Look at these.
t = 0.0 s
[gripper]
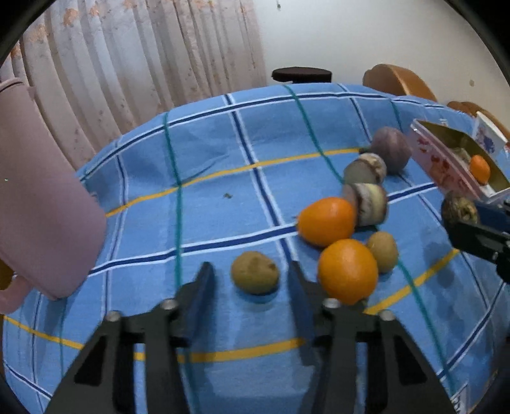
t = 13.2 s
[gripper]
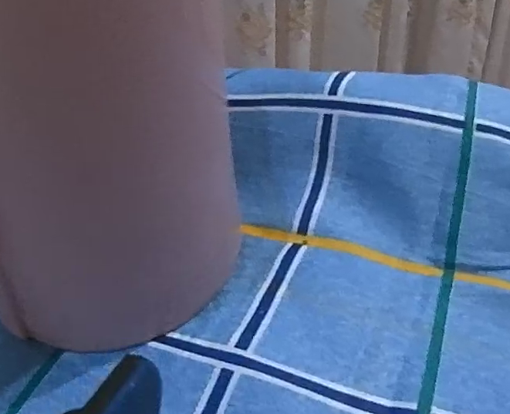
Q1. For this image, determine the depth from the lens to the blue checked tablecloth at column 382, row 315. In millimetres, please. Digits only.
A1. 195

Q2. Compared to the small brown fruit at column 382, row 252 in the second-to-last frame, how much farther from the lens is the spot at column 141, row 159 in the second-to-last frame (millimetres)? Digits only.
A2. 97

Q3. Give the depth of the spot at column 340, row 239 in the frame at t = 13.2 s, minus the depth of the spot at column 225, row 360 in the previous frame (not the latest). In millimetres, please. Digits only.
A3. 143

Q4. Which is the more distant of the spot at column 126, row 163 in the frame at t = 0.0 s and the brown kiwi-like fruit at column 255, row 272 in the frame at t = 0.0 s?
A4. spot at column 126, row 163 in the frame at t = 0.0 s

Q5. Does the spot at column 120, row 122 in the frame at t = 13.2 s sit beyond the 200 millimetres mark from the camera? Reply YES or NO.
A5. NO

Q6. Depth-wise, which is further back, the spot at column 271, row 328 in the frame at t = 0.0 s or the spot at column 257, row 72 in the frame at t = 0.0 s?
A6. spot at column 257, row 72 in the frame at t = 0.0 s

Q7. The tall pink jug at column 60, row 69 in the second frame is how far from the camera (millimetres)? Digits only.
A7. 131

